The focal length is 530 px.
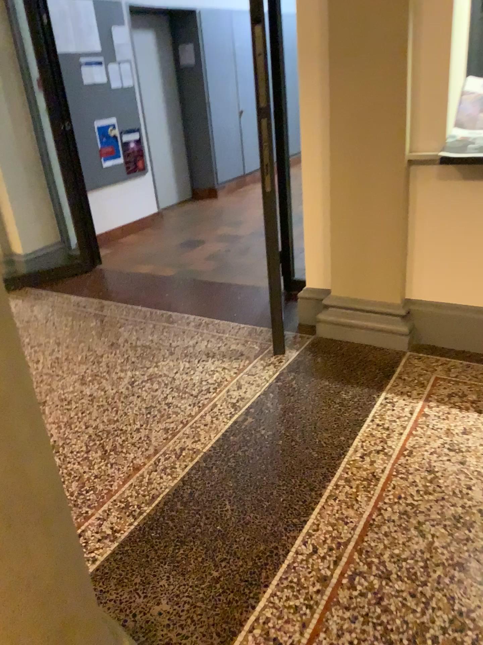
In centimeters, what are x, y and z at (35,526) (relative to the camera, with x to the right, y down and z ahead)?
(-35, 36, 91)

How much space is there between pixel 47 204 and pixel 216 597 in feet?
12.9

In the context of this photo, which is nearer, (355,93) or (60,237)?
(355,93)

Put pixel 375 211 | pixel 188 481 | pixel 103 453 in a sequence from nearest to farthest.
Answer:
pixel 188 481 < pixel 103 453 < pixel 375 211

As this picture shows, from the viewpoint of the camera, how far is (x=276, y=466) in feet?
6.87

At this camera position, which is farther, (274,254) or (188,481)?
(274,254)

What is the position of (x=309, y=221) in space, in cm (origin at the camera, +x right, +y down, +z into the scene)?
(39, -52, 298)

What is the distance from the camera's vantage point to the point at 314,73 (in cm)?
258

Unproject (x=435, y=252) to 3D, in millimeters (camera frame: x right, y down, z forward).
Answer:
(988, -321, 2709)

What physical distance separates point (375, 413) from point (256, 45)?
167cm

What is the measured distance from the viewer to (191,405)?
100 inches

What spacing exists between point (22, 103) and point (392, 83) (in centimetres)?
309

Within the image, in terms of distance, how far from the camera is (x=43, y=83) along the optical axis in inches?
159

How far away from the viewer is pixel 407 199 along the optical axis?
2678 mm

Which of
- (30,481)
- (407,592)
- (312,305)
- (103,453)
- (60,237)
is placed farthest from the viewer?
(60,237)

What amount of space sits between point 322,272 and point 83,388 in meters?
1.45

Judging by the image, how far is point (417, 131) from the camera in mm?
2521

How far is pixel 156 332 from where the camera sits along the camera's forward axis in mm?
3371

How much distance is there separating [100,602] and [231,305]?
2.32m

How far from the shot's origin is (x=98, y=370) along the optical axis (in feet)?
9.76

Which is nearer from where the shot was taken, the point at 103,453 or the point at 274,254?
the point at 103,453

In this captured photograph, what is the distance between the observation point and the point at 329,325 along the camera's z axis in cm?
304

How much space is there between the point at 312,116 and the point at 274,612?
86.1 inches
